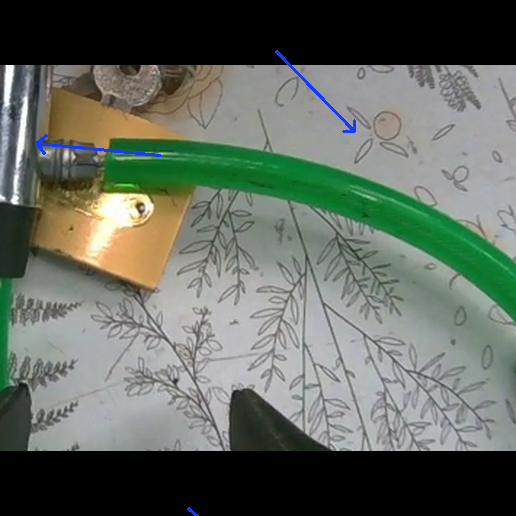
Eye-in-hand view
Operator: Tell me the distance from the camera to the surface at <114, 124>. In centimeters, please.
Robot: 17.6
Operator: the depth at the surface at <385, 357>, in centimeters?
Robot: 20.3
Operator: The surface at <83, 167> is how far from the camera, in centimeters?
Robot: 16.2
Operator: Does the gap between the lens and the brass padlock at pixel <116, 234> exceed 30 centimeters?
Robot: No.
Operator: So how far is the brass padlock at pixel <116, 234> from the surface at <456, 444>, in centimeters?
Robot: 12.4
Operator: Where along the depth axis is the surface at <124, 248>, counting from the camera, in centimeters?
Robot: 17.4
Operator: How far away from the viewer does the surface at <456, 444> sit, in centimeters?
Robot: 20.4
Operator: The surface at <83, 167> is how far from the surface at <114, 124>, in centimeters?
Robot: 2.1
